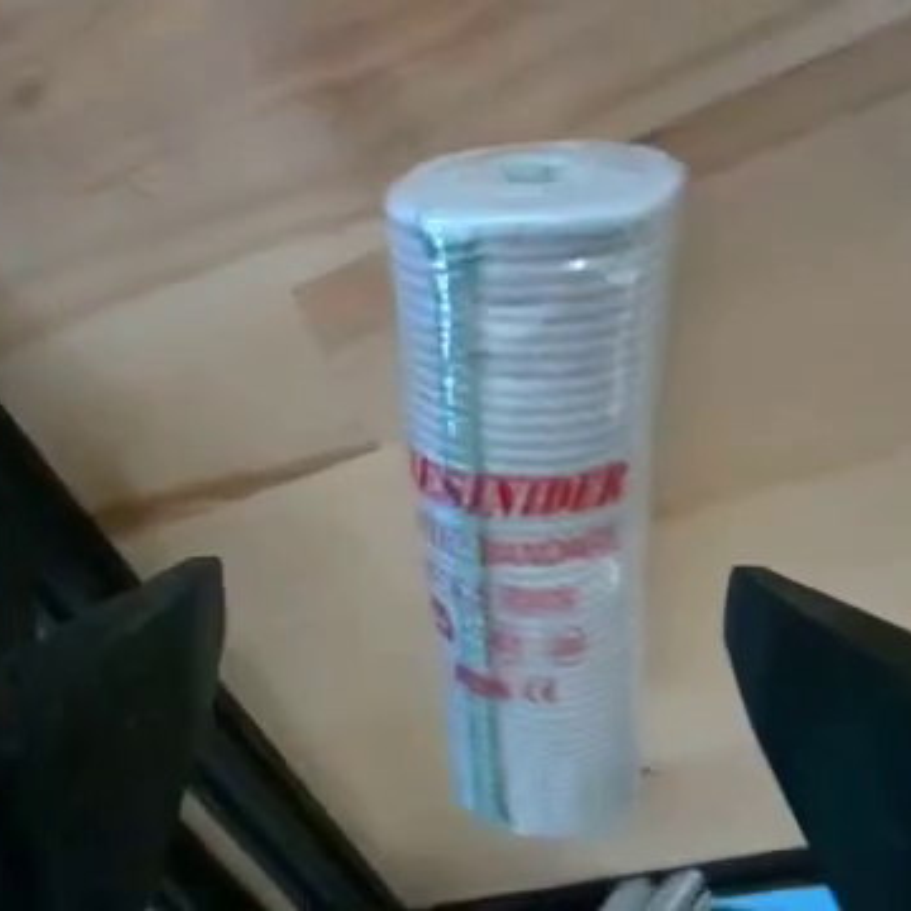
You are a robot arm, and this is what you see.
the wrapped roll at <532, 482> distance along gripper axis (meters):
0.037
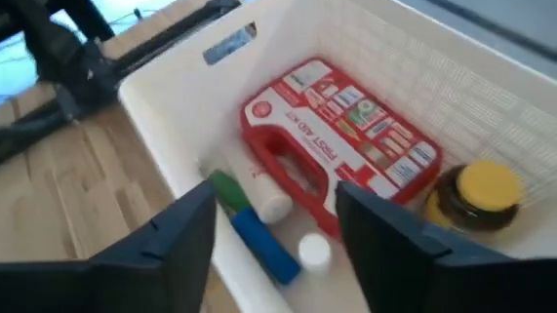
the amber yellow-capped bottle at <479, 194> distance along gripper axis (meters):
0.151
